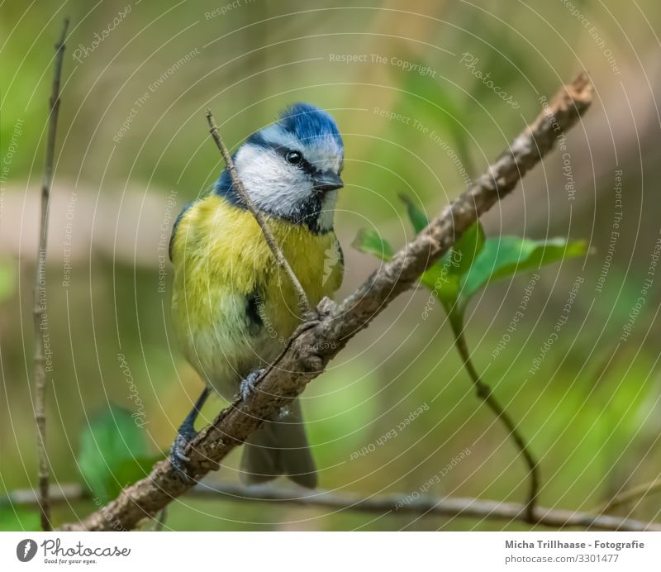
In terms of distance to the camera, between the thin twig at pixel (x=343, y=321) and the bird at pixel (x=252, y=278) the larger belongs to the bird.
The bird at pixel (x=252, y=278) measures 49 mm across.
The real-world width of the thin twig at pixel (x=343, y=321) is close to 10 mm.
